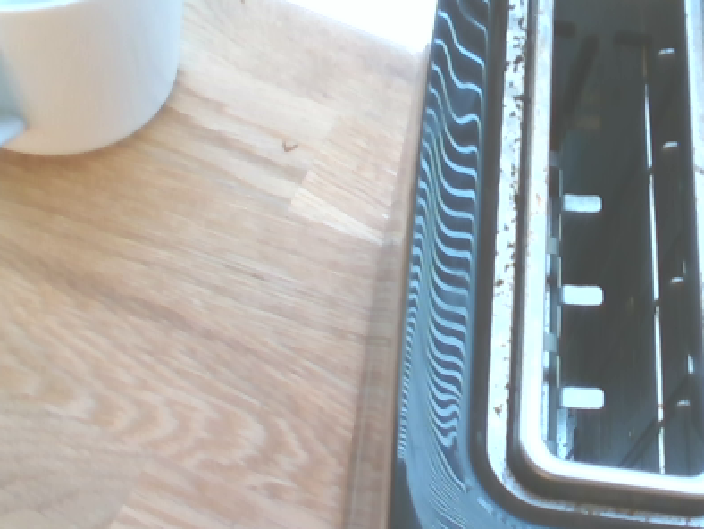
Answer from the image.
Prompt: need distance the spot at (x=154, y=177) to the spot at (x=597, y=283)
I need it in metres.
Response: My estimate is 0.177 metres.

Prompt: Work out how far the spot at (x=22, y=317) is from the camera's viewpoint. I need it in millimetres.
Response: Estimated at 344 millimetres.

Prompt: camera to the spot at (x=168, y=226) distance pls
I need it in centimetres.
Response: 36.5 centimetres from the camera.

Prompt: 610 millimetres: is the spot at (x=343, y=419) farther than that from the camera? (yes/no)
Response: No.

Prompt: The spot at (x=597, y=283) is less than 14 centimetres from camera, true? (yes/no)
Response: No.

